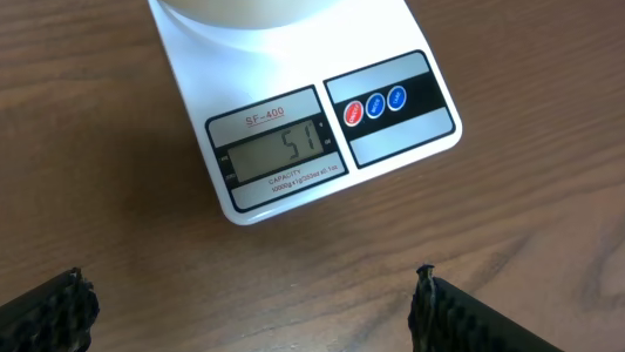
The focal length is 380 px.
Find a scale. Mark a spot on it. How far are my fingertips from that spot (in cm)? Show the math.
Where the fingertips would meet: at (252, 298), depth ~ 9.5 cm
Scale: at (317, 97), depth ~ 22.2 cm
Ahead = object depth - fingertip depth = 22.2 - 9.5 = 12.7 cm
Right of the fingertips ~ 3.6 cm
Down from the fingertips ~ -7.2 cm
Distance = sqrt(ahead**2 + right**2 + down**2) = sqrt(12.7**2 + 3.6**2 + (-7.2)**2) = 15.0 cm
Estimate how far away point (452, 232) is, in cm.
22.6
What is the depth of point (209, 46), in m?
0.220
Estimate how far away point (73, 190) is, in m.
0.219
